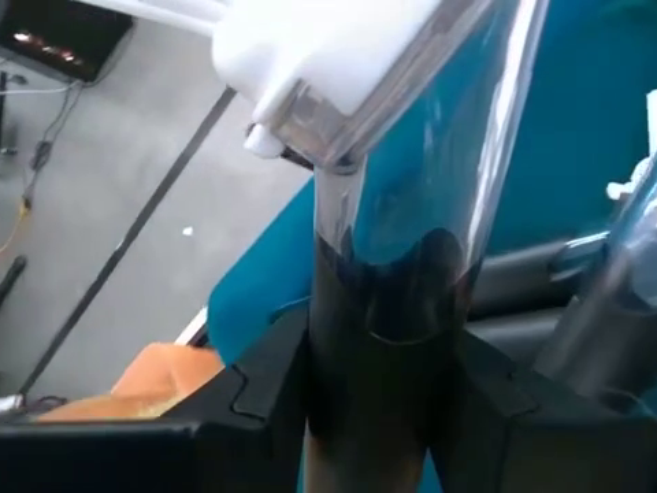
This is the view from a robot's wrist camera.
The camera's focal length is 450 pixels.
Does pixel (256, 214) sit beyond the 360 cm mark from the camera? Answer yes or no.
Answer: no
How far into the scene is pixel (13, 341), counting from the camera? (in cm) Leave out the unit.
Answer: 271.0
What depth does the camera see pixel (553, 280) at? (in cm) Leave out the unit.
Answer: 16.4
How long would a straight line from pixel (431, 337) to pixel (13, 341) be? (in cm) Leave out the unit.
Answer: 334.7
